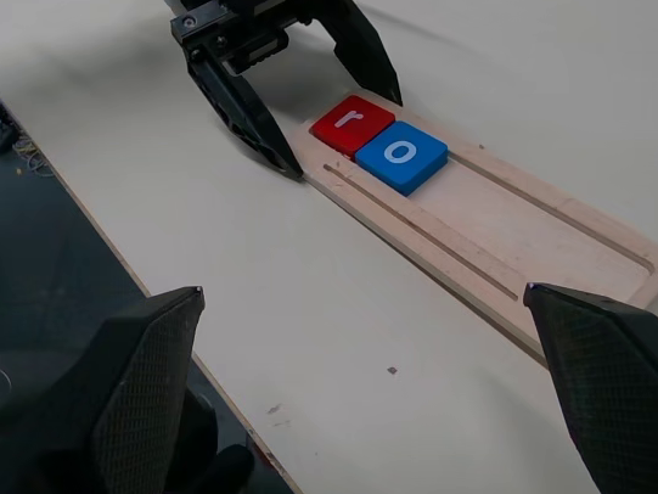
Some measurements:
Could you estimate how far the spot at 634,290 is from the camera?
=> Close to 17.4 centimeters.
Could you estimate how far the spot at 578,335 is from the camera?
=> Close to 8.6 centimeters.
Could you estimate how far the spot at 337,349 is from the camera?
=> Close to 17.8 centimeters.
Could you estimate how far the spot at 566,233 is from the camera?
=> Close to 19.3 centimeters.
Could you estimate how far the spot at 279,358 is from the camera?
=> Close to 17.9 centimeters.
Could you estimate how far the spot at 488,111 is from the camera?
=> Close to 24.2 centimeters.
